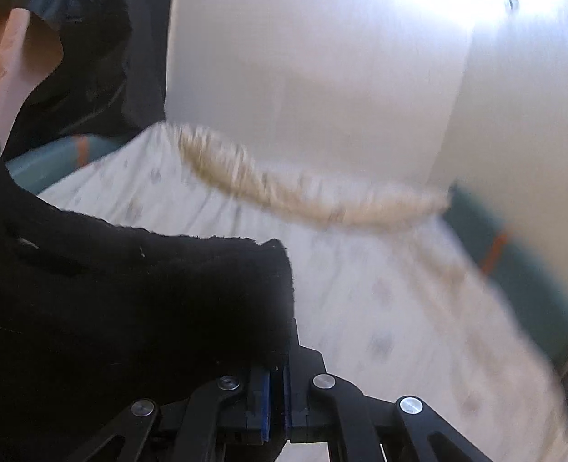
Give me the depth of the surface at <496, 289>.
A) 74.5 centimetres
B) 40.9 centimetres
A)
What's the depth of the surface at <360, 94> in this frame?
A) 130.6 centimetres
B) 61.5 centimetres
A)
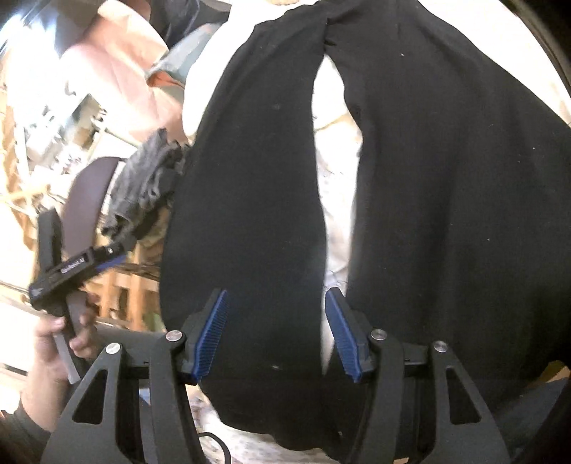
Give me the depth of the surface at <309, 328>.
A) 9.1 centimetres
B) 17.5 centimetres
C) 4.7 centimetres
D) 2.4 centimetres
B)
What's the depth of the surface at <401, 245> in this frame?
A) 32.6 centimetres
B) 15.4 centimetres
C) 10.6 centimetres
D) 22.4 centimetres
B)
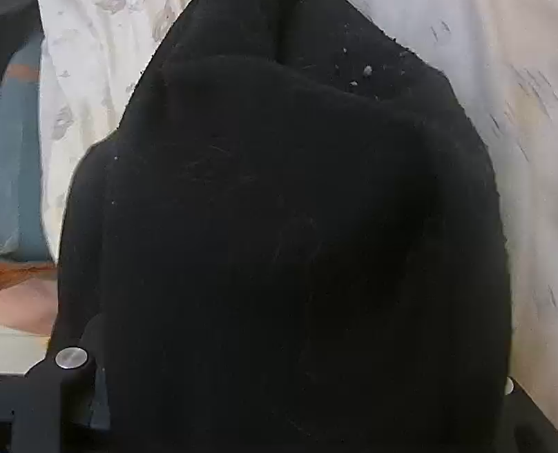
Give me the depth of the surface at <36, 155>.
A) 121.6 centimetres
B) 13.7 centimetres
C) 58.8 centimetres
D) 28.4 centimetres
C)
What's the depth of the surface at <113, 64> in this frame?
A) 54.8 centimetres
B) 11.1 centimetres
C) 32.2 centimetres
D) 18.9 centimetres
A)
